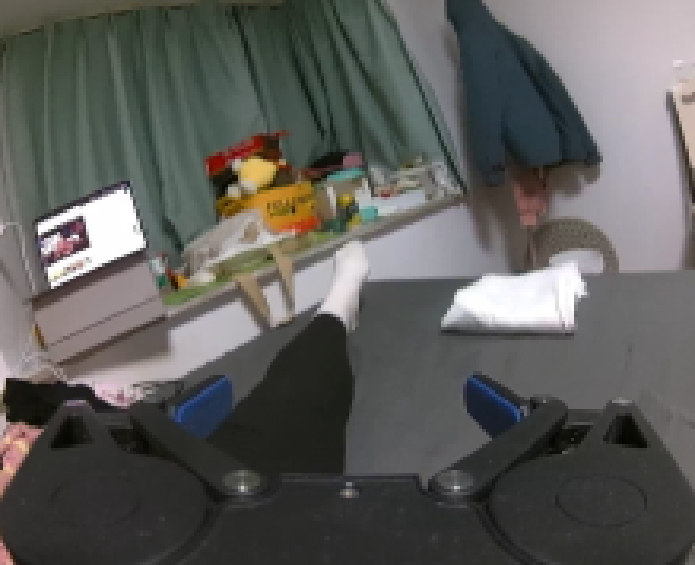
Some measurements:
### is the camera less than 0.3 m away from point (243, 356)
no

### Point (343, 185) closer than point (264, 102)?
yes

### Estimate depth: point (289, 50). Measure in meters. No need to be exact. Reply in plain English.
It's about 1.6 m away.

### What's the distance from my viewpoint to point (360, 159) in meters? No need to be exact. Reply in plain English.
Roughly 1.7 m.

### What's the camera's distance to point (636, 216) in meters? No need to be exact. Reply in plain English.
Maybe 1.2 m.

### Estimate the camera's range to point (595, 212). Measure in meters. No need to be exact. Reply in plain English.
Roughly 1.4 m.

